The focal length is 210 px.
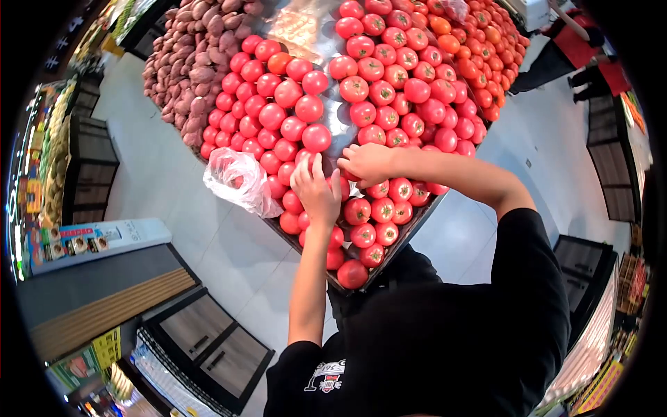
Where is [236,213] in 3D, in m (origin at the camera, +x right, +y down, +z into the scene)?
(-0.722, -0.036, 1.483)

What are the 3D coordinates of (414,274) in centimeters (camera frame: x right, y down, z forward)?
(26.2, 18.4, 63.9)

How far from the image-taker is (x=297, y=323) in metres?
0.42

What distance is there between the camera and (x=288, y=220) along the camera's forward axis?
0.62m

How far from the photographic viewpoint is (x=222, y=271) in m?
1.68

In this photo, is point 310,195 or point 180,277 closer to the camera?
point 310,195

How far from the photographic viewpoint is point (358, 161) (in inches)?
17.98

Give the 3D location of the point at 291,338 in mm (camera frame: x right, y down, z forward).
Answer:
(-89, 261, 406)

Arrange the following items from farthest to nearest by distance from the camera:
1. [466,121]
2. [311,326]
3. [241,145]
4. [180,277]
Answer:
[180,277] → [241,145] → [466,121] → [311,326]

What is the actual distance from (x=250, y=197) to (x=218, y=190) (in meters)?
0.10

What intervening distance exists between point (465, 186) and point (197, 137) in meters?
0.82

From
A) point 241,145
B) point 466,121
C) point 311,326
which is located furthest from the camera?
point 241,145

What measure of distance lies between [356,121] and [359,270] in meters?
0.41

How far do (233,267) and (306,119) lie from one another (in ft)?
5.05

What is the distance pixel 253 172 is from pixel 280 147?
0.10 meters

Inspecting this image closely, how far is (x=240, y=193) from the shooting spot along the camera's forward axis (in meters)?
0.53

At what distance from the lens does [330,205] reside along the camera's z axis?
18.07 inches

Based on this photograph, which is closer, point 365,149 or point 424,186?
point 365,149

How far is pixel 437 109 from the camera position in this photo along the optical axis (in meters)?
0.44

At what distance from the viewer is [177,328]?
42.30 inches

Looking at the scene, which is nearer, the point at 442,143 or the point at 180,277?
the point at 442,143

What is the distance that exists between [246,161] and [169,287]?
150.8 centimetres

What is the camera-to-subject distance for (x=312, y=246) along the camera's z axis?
0.48 m
